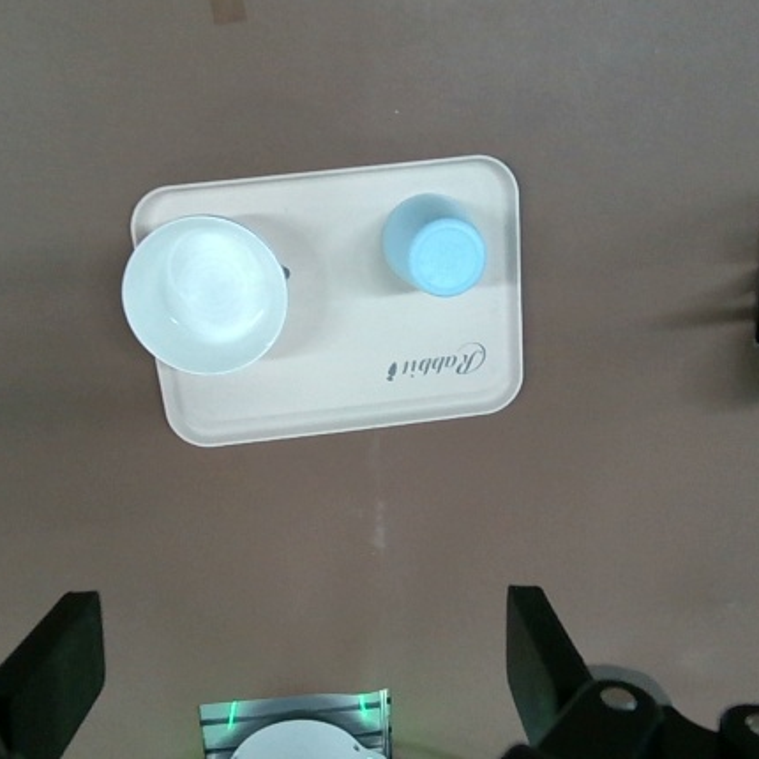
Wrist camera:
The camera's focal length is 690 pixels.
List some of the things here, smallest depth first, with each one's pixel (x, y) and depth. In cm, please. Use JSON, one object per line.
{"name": "light blue cup", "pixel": [429, 240], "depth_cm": 47.2}
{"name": "white bowl", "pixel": [202, 293], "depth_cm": 54.1}
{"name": "white rectangular tray", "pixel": [355, 348], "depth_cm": 58.1}

